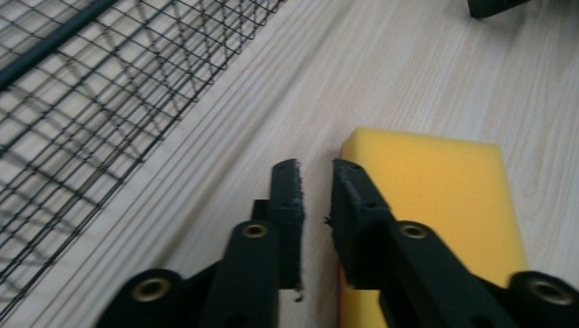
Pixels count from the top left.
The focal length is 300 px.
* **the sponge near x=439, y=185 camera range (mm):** 127
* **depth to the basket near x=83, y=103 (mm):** 146
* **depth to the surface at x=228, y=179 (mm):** 144
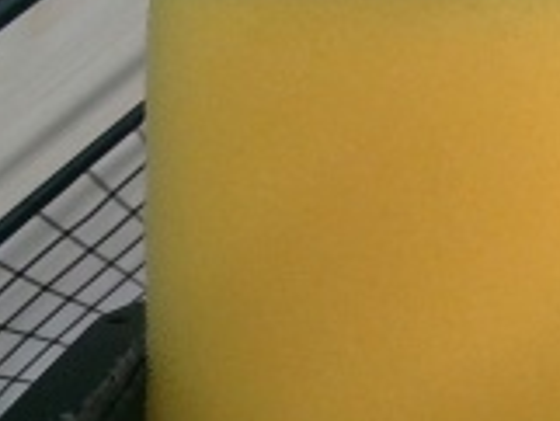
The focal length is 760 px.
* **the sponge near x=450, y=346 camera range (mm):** 73
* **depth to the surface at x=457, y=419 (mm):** 72
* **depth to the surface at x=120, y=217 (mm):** 228
